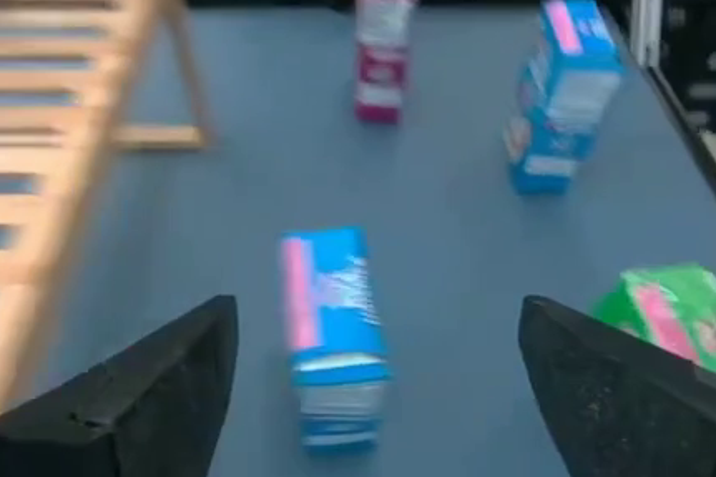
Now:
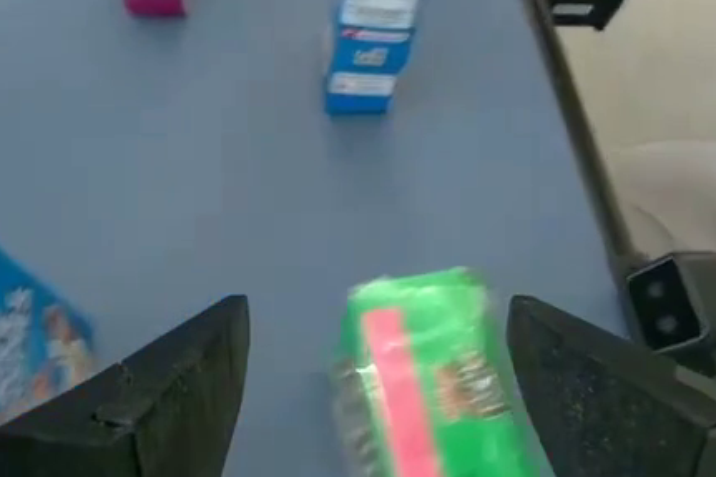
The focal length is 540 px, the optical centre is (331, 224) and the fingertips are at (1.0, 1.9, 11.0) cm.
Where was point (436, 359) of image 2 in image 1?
[696, 317]
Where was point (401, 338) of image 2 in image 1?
[663, 304]
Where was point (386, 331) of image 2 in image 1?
[652, 299]
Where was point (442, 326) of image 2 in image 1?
[693, 296]
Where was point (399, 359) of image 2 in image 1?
[668, 319]
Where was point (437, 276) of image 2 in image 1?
[671, 267]
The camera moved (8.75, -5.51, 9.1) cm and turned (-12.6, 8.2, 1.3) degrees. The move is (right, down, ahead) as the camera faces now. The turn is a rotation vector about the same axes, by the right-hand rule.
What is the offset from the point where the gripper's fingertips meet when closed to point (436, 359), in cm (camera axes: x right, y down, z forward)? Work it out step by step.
Same point in image 1: (696, 317)
Lens distortion: small
Corrected for the turn = (696, 317) rotated by (12.6, -8.2, -1.3) degrees = (590, 188)
Parallax in y = 188 - 359 = -171 px
Pixels from centre = 188 - 224 = -36 px
Depth = (focal length * move down - pixels from centre * move ahead) / parallax = (540 * (-5.51) - (-36) * 9.1) / (-171) = (-2975.4 - (-327.6)) / (-171) = -2647.8 / (-171) = 15.5 cm
Right of the camera = (x - centre x) * depth / focal length = (436 - 331) * 15.5 / 540 = 3.0 cm
Down from the camera = (y - centre y) * depth / focal length = (359 - 224) * 15.5 / 540 = 3.9 cm
Offset = (right, down, depth) - fingertips = (3.0, 3.9, 15.5) - (1.0, 1.9, 11.0) = (2.0, 2.0, 4.5) cm
Would the fingertips close on that exact spot? no
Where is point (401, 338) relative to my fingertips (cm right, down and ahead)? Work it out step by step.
Same point in image 1: (663, 304)
Lens distortion: small
Corrected for the turn = (663, 304) rotated by (12.6, -8.2, -1.3) degrees = (563, 177)
Parallax in x = 563 - 401 = 162 px
Pixels from centre = 563 - 331 = 232 px
Depth = (focal length * move right - pixels from centre * move ahead) / parallax = (540 * 8.75 - 232 * 9.1) / 162 = (4725 - 2111.2) / 162 = 2613.8 / 162 = 16.1 cm
Right of the camera = (x - centre x) * depth / focal length = (401 - 331) * 16.1 / 540 = 2.1 cm
Down from the camera = (y - centre y) * depth / focal length = (338 - 224) * 16.1 / 540 = 3.4 cm
Offset = (right, down, depth) - fingertips = (2.1, 3.4, 16.1) - (1.0, 1.9, 11.0) = (1.1, 1.5, 5.1) cm
Would the fingertips close on that exact spot? no
